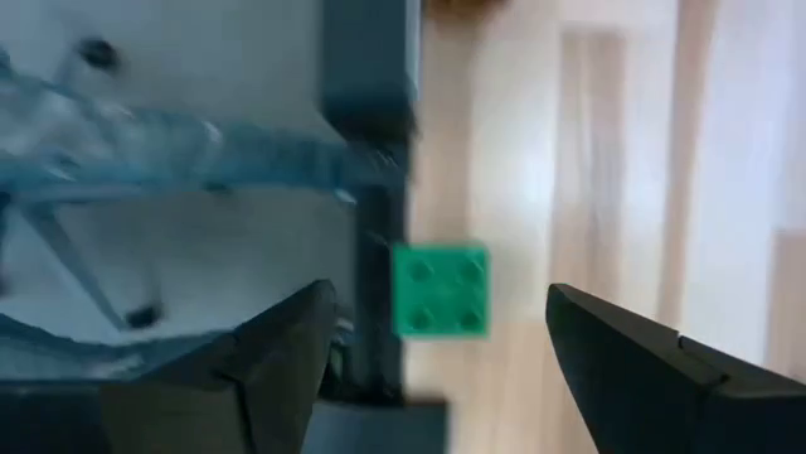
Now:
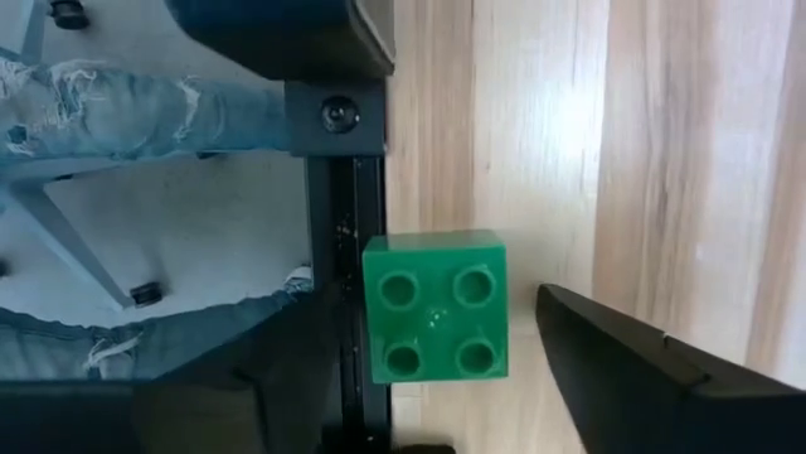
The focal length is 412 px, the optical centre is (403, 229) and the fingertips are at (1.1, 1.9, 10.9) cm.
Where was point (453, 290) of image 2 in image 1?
[454, 274]
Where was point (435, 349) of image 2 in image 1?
[441, 314]
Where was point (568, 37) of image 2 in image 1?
[533, 114]
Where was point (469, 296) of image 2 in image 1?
[465, 279]
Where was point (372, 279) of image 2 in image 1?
[400, 264]
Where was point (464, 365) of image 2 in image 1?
[460, 324]
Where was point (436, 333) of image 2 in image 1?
[442, 302]
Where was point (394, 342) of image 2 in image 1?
[414, 307]
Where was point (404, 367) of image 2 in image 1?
[420, 324]
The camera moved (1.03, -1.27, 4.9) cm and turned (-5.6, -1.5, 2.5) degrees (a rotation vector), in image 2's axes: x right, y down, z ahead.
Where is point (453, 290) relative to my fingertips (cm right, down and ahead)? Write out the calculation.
In image 1: (454, 274)
Lens distortion: small
Corrected for the turn = (454, 274) rotated by (5.6, 1.5, -2.5) degrees = (466, 231)
Parallax in y = 231 − 290 = -59 px
Pixels from centre = 231 − 229 = 2 px
Depth = (focal length × move down − pixels from centre × move ahead) ÷ parallax = (412 × (-1.27) − 2 × 4.9) ÷ (-59) = (-523.24 − 9.8) ÷ (-59) = -533.04 ÷ (-59) = 9.0 cm
Right of the camera = (x − centre x) × depth ÷ focal length = (453 − 403) × 9.0 ÷ 412 = 1.1 cm
Down from the camera = (y − centre y) × depth ÷ focal length = (290 − 229) × 9.0 ÷ 412 = 1.3 cm
From the fingertips = (right, down, depth) − fingertips = (1.1, 1.3, 9.0) − (1.1, 1.9, 10.9) = (0.0, -0.6, -1.9) cm
Would closing now pinch that exact spot? maybe
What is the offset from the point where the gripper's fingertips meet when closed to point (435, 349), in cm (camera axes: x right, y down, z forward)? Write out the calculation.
In image 1: (441, 314)
Lens distortion: small
Corrected for the turn = (441, 314) rotated by (5.6, 1.5, -2.5) degrees = (454, 271)
Parallax in y = 271 − 349 = -78 px
Pixels from centre = 271 − 229 = 42 px
Depth = (focal length × move down − pixels from centre × move ahead) ÷ parallax = (412 × (-1.27) − 42 × 4.9) ÷ (-78) = (-523.24 − 205.8) ÷ (-78) = -729.04 ÷ (-78) = 9.3 cm
Right of the camera = (x − centre x) × depth ÷ focal length = (435 − 403) × 9.3 ÷ 412 = 0.7 cm
Down from the camera = (y − centre y) × depth ÷ focal length = (349 − 229) × 9.3 ÷ 412 = 2.7 cm
From the fingertips = (right, down, depth) − fingertips = (0.7, 2.7, 9.3) − (1.1, 1.9, 10.9) = (-0.4, 0.8, -1.6) cm
Would closing now pinch that exact spot? yes
